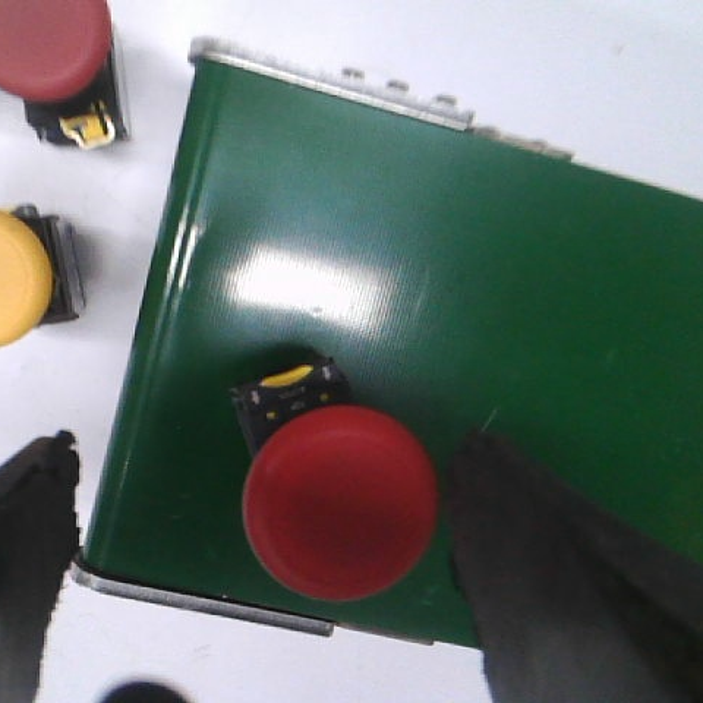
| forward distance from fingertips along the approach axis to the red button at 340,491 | 0.04 metres |
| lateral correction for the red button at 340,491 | right |
